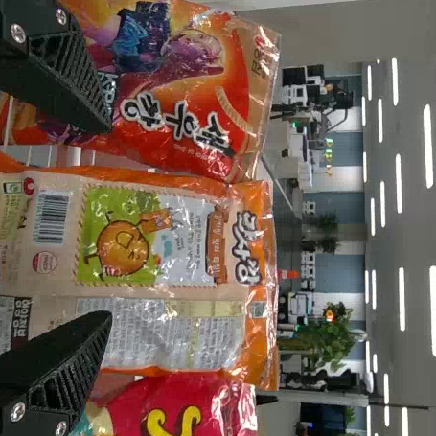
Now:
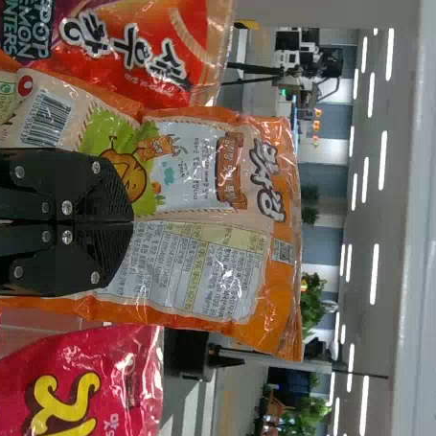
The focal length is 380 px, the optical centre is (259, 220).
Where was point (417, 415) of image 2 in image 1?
out of view
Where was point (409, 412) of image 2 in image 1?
out of view
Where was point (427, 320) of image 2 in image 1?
out of view
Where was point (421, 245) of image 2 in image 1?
out of view
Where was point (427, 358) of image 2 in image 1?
out of view
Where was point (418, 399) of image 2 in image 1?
out of view
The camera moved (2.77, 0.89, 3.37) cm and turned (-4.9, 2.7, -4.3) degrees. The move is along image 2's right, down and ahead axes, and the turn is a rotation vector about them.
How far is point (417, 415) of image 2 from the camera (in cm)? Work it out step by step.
Same point in image 1: out of view, so can't triangulate
Depth: about 26.1 cm
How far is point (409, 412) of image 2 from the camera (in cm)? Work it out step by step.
Same point in image 1: out of view, so can't triangulate
Depth: about 26.1 cm
